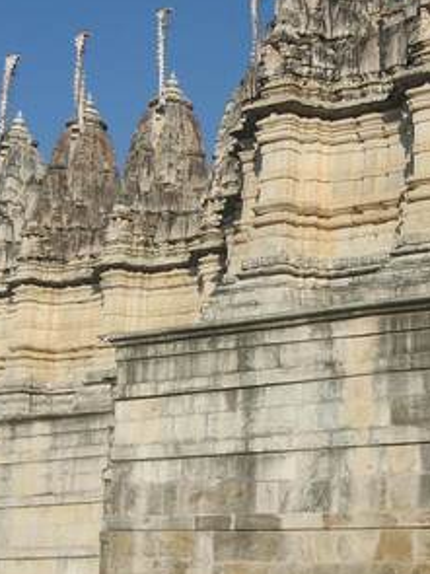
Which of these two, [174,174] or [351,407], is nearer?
[351,407]

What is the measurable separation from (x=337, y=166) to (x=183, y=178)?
1278 cm

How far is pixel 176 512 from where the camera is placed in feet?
50.9

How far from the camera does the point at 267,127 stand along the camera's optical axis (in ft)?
90.9

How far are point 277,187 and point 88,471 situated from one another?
6992 millimetres

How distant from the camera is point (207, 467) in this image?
50.2 feet

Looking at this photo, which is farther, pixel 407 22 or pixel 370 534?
pixel 407 22

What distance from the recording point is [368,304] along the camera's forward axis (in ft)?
46.5

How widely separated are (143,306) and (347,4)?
12006mm

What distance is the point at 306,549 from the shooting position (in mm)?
14238

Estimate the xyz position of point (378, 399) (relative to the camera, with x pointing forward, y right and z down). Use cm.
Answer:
(1399, 173, 120)

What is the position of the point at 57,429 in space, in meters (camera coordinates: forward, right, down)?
(25.53, -3.01, 2.72)

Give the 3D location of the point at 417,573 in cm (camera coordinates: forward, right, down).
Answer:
(1332, 205, 289)

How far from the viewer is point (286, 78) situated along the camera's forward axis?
27.6 metres

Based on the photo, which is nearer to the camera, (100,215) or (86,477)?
(86,477)

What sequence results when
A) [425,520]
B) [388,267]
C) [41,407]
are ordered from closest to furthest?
[425,520] < [388,267] < [41,407]

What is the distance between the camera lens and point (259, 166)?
2816 centimetres

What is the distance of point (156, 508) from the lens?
51.7 ft

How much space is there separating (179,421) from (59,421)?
10139mm

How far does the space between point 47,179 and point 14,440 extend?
1735 centimetres

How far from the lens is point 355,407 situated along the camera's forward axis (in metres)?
14.2

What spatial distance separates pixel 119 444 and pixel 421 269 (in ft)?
31.2

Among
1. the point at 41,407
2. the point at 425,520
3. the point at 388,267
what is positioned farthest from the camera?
the point at 41,407
